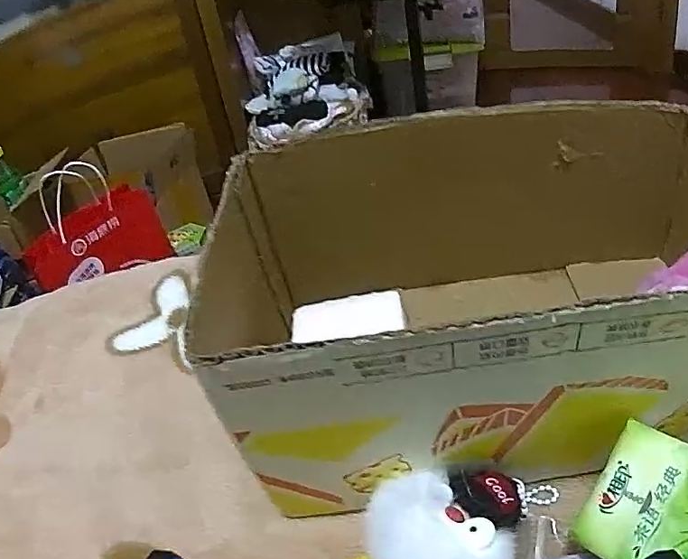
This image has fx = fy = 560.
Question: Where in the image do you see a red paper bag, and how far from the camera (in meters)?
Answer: (x=98, y=245), 0.858 m

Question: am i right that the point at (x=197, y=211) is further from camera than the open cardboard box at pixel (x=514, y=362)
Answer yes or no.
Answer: Yes

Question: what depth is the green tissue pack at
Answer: 0.142 m

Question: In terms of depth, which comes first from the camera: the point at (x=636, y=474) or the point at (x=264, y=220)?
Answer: The point at (x=636, y=474)

